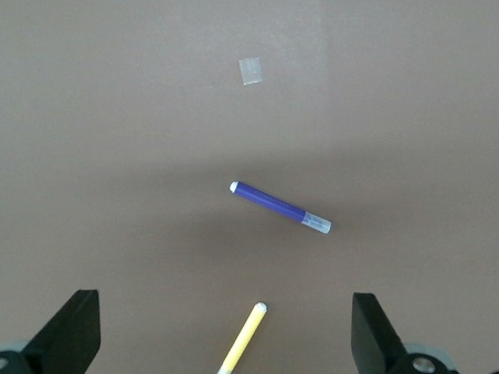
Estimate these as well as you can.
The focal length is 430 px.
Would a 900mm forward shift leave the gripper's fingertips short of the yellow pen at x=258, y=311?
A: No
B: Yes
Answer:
A
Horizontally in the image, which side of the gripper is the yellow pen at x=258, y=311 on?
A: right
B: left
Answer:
A
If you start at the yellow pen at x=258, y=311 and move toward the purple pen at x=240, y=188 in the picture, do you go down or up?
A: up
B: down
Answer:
A
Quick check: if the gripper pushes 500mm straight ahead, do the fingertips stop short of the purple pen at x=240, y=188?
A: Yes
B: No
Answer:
B
